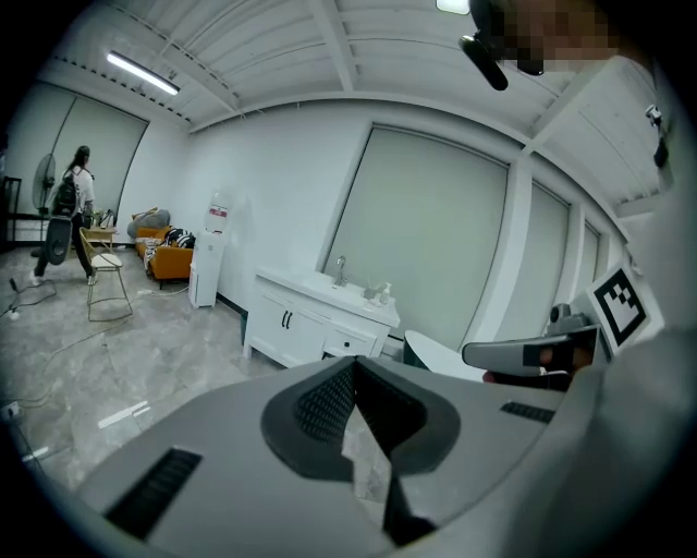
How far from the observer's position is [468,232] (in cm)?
132.7

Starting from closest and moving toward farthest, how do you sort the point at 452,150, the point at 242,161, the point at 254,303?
the point at 254,303 < the point at 452,150 < the point at 242,161

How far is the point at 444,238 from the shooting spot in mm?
1379

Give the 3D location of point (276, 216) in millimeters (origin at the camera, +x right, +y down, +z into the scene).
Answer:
(-782, -634, 1555)

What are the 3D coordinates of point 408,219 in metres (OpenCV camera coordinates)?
(0.534, -0.540, 1.438)

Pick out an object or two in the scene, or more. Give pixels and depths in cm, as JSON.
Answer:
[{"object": "cabinet", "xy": [316, 320], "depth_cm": 99.8}]

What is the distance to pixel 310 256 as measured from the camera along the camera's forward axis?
1.491 meters

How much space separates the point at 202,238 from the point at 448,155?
269.5cm

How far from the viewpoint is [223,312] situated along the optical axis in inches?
64.30

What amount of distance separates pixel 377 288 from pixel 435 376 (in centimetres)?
124.4

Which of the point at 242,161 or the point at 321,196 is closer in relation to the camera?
the point at 321,196

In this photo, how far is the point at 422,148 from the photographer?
1.359 m

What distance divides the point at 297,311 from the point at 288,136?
1.951m

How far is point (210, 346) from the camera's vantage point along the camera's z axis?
1.087m

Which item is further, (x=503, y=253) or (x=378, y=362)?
(x=503, y=253)

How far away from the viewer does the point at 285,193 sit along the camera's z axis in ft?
4.973

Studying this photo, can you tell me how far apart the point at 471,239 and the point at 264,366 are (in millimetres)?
2151

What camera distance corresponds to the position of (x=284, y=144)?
149.9cm
